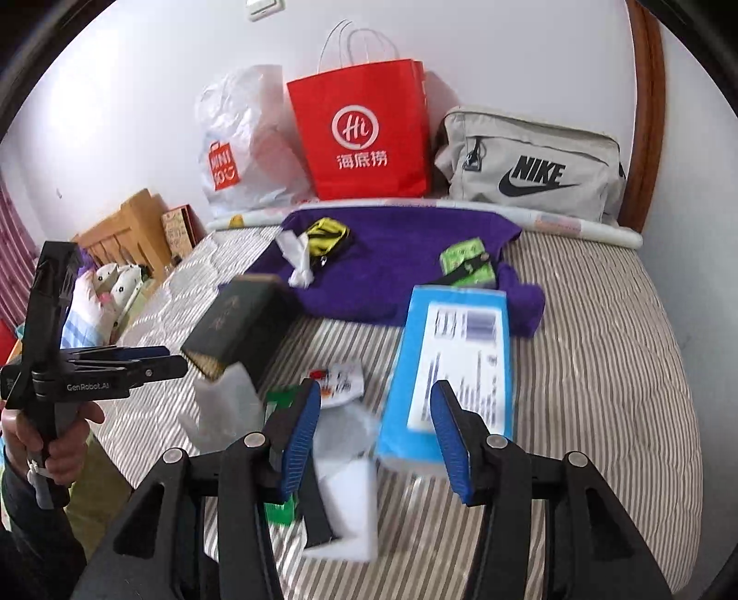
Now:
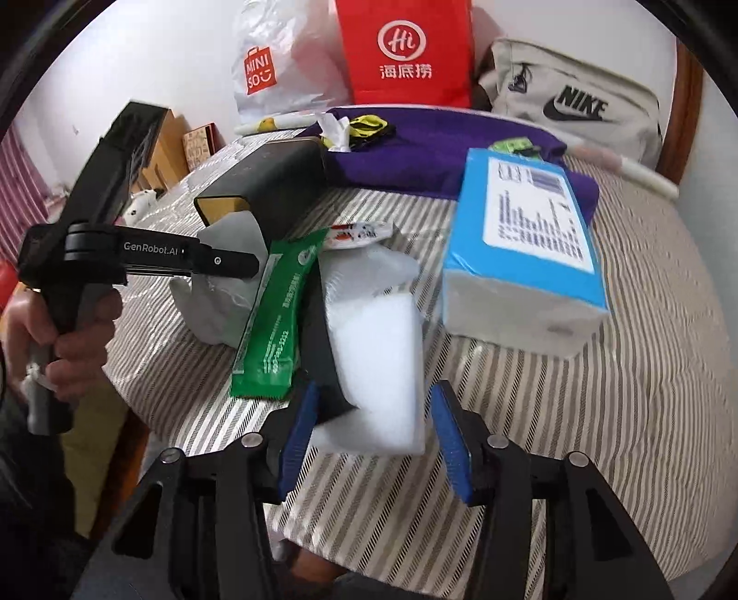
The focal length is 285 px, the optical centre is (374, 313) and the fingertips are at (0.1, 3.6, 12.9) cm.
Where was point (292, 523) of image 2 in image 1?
[296, 596]
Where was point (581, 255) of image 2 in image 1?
[495, 420]
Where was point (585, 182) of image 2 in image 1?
[528, 292]
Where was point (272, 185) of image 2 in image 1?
[244, 339]
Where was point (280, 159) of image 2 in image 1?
[246, 310]
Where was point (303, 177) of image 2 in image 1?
[269, 320]
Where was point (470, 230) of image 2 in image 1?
[399, 411]
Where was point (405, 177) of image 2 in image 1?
[360, 312]
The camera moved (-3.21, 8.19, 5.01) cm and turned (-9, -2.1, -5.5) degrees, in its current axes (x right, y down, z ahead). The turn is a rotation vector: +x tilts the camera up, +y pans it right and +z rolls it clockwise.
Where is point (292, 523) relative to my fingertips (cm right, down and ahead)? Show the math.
In image 1: (296, 596)
Lens distortion: too large to triangulate
Depth by eye ≈ 11.8 cm
Right of the camera ≈ -4.4 cm
Down from the camera ≈ 11.3 cm
From the fingertips = (right, down, depth) - fingertips = (-4.4, 11.3, 11.8) - (0.1, 3.6, 12.9) = (-4.5, 7.7, -1.1) cm
Would the fingertips close on that exact spot? no
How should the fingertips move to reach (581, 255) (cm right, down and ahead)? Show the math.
In image 1: (495, 420)
Lens distortion: too large to triangulate
Depth by eye ≈ 12.0 cm
Right of the camera ≈ 11.1 cm
Down from the camera ≈ -3.1 cm
From the fingertips = (right, down, depth) - fingertips = (11.1, -3.1, 12.0) - (0.1, 3.6, 12.9) = (11.0, -6.7, -0.9) cm
Would the fingertips close on that exact spot? no
